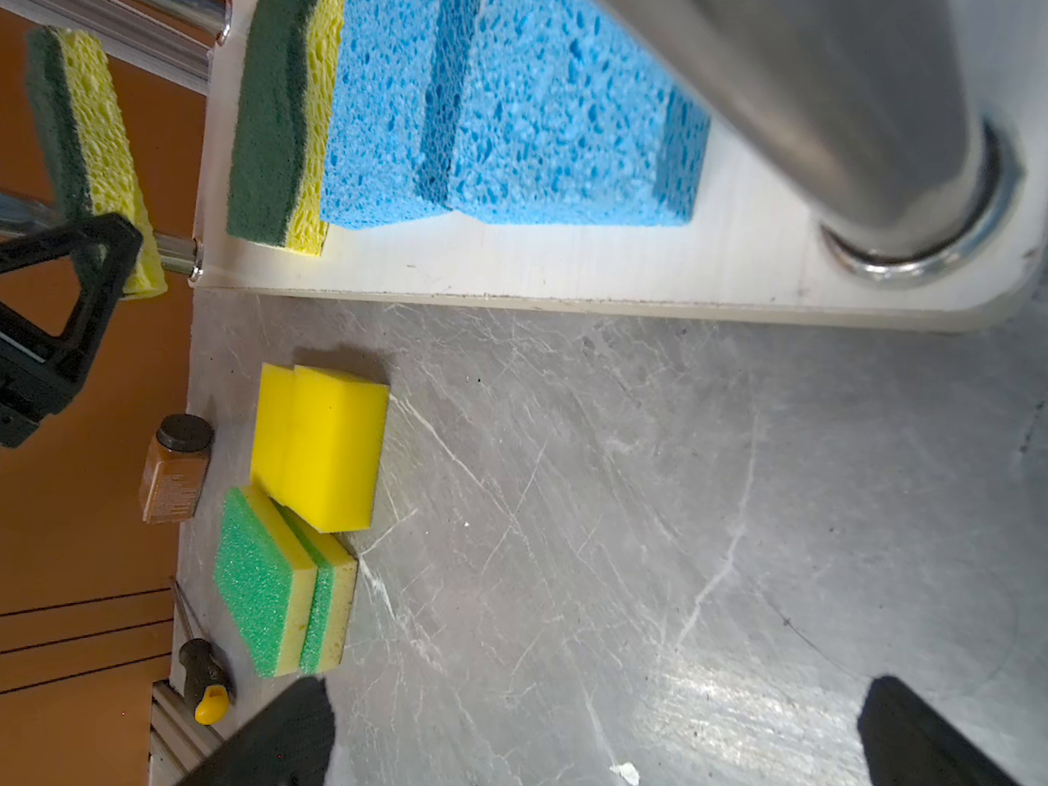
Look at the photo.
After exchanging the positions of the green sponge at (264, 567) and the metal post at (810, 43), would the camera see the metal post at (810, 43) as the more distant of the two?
yes
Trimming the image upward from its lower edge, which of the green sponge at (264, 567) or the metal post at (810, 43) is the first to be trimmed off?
the green sponge
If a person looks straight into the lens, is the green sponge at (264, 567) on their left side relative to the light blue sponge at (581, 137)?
no
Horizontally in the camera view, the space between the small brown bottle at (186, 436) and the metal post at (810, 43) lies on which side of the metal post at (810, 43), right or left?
left
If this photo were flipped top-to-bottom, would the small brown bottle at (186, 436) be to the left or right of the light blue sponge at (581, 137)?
left
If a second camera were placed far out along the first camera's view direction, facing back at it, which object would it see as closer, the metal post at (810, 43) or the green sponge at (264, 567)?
the green sponge
